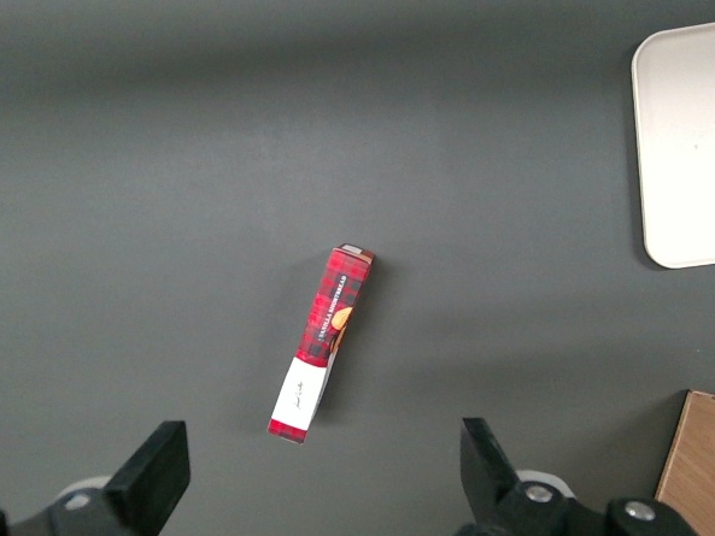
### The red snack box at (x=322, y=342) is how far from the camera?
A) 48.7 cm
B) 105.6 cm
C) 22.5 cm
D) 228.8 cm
A) 48.7 cm

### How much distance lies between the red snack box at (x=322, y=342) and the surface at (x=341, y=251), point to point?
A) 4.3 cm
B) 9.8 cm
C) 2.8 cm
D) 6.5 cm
B) 9.8 cm

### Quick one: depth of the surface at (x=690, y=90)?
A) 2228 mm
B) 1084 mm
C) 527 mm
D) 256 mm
C) 527 mm

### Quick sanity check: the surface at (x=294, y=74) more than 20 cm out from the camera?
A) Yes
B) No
A) Yes

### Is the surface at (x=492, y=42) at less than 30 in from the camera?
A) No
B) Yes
B) Yes

